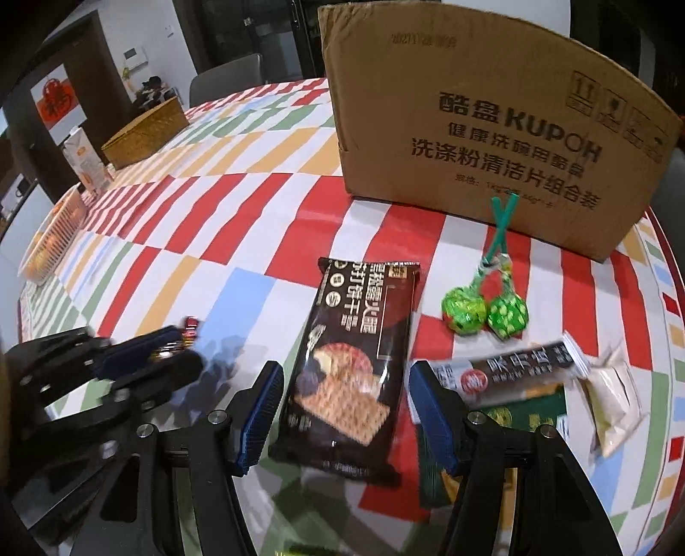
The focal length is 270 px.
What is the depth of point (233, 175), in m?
0.259
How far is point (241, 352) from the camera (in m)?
0.149
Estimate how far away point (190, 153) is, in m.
0.336
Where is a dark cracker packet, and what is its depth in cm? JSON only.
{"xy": [351, 368], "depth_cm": 12.1}
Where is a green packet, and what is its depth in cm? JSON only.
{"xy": [535, 415], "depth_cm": 9.7}
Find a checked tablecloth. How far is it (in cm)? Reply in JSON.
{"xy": [205, 205], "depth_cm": 23.6}
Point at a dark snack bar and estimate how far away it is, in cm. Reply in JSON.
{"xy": [513, 377], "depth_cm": 10.5}
